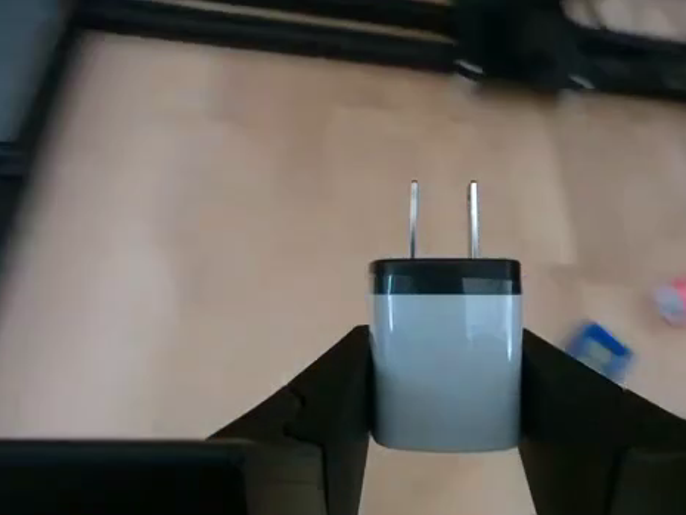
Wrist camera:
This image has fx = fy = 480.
Prompt: How far does the camera sit from the surface at (208, 260) in centimeters?
Response: 32.2

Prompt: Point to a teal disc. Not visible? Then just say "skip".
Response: skip

